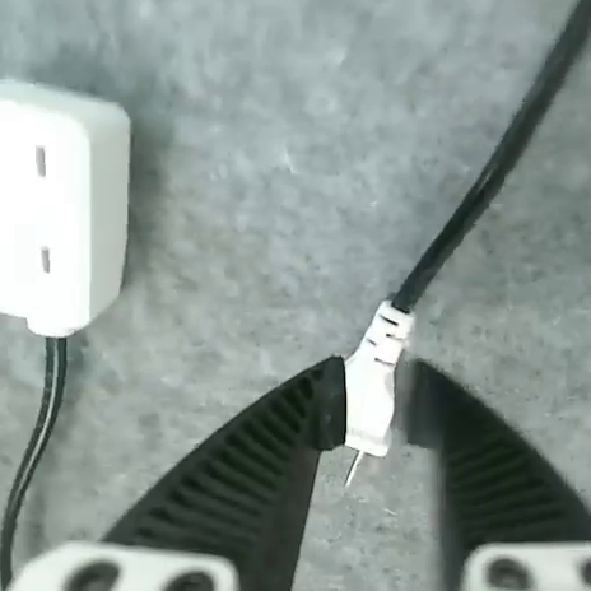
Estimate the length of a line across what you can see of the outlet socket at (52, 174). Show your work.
Real size ≈ 5.7 cm
Edges: (52, 88), (52, 336)
Apparent size = 336 - 88 = 248 px
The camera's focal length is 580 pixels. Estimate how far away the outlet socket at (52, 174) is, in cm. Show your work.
Distance from the camera = focal length * real size / apparent size = 580 * 5.7 / 248 = 13.3 cm
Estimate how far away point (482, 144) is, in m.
0.14
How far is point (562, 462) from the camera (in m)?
0.17
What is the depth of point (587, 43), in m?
0.13
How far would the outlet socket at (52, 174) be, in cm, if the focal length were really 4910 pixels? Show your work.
Distance from the camera = focal length * real size / apparent size = 4910 * 5.7 / 248 = 112.9 cm
